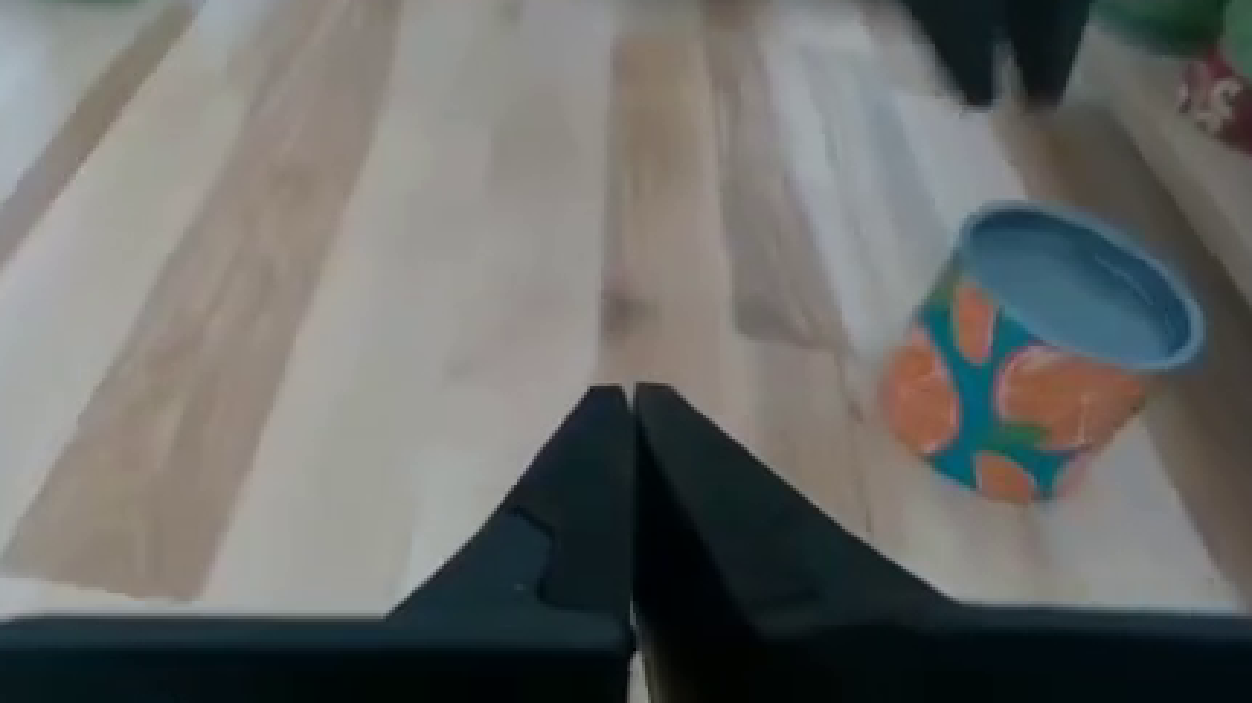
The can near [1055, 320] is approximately 5.9 centimetres in width.
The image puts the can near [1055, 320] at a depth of 24.9 centimetres.
